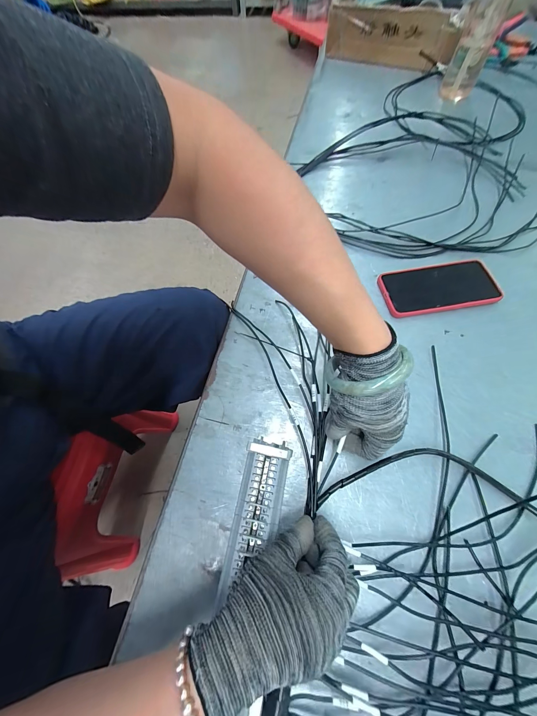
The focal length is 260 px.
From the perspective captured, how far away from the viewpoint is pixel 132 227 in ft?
3.421

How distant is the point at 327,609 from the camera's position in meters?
0.182

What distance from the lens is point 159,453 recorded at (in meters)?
0.736

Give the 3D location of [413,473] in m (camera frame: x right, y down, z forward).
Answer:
(0.165, 0.131, 0.297)

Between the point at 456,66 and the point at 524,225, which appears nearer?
the point at 524,225

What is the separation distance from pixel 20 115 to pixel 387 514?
1.290 feet

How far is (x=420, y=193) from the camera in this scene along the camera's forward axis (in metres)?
0.482

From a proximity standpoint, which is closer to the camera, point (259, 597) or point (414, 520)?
point (259, 597)

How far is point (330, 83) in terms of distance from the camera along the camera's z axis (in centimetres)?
72.8

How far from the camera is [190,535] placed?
27.7 centimetres

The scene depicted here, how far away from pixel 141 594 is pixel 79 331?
319mm

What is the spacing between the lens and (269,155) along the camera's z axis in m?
0.175

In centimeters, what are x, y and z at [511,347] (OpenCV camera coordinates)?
(34.0, -1.5, 36.7)

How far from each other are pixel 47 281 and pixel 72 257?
0.157 m

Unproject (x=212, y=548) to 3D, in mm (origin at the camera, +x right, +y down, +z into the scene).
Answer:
(-58, 198, 271)

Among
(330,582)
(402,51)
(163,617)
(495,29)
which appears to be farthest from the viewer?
(402,51)

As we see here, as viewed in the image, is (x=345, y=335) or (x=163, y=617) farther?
(x=163, y=617)

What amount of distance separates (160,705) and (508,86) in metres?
1.266

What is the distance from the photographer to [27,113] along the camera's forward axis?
112mm

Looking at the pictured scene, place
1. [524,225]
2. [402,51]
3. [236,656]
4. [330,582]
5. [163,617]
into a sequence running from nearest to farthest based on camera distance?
[236,656]
[330,582]
[163,617]
[524,225]
[402,51]

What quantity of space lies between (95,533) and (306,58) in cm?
275.7

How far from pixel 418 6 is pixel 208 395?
3.780ft

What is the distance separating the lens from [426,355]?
1.179ft
